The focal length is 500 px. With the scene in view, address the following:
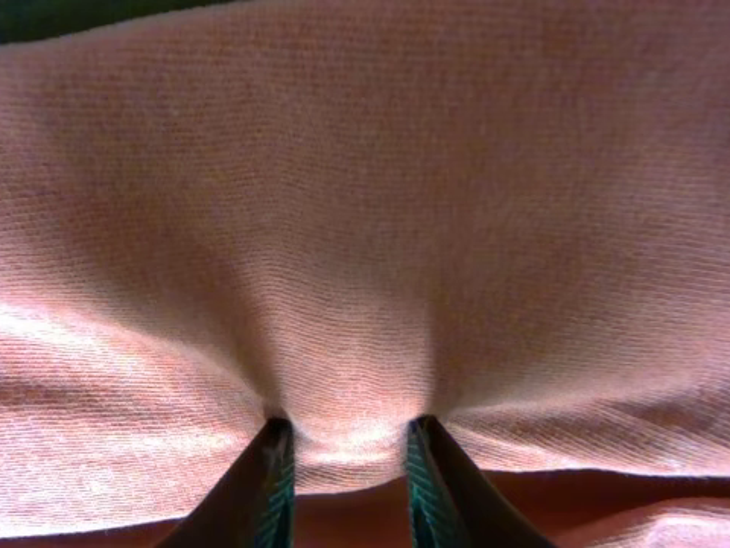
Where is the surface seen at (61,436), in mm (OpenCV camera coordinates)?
(-56, 30, 89)

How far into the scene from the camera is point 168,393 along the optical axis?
86 millimetres

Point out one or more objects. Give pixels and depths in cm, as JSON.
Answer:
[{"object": "cloth", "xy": [352, 200], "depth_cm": 6.4}]

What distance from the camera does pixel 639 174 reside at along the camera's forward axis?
0.064 m

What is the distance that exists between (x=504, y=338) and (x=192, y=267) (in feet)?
0.161

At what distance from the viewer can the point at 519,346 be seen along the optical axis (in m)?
0.079

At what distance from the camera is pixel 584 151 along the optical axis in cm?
6.2

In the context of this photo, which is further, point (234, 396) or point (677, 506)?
point (677, 506)

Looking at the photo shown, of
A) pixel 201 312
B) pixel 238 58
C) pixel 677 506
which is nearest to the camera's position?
pixel 238 58

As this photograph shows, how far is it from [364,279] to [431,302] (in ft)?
0.037

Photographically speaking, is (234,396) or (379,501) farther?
(379,501)

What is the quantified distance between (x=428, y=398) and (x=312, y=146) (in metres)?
0.048

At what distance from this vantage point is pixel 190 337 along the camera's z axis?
0.257 feet

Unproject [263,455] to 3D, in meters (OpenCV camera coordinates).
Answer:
(-0.015, 0.028, 0.074)

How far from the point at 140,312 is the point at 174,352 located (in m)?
0.010

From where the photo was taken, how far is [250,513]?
6.0 cm

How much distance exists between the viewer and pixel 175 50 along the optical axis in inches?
2.11

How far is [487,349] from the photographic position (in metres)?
0.080
